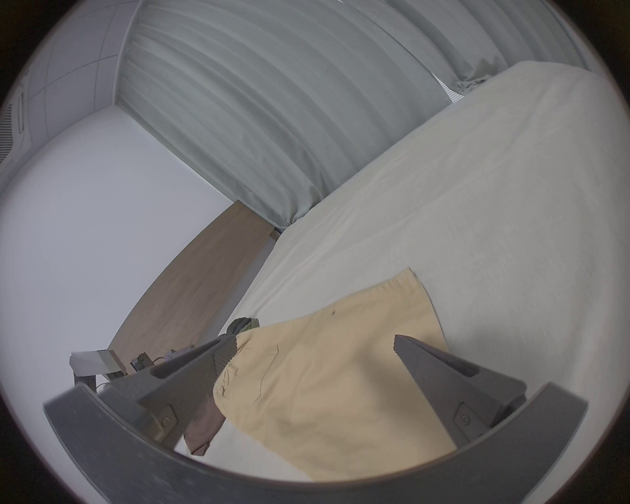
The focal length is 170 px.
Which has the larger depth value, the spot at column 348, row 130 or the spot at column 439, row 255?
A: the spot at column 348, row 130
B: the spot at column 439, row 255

A

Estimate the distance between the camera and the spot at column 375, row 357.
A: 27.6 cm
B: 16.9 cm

B

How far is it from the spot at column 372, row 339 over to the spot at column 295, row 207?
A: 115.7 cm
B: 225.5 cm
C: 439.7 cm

A

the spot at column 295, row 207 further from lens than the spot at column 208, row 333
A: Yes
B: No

A

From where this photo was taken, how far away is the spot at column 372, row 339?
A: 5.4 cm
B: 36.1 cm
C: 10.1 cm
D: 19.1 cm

D

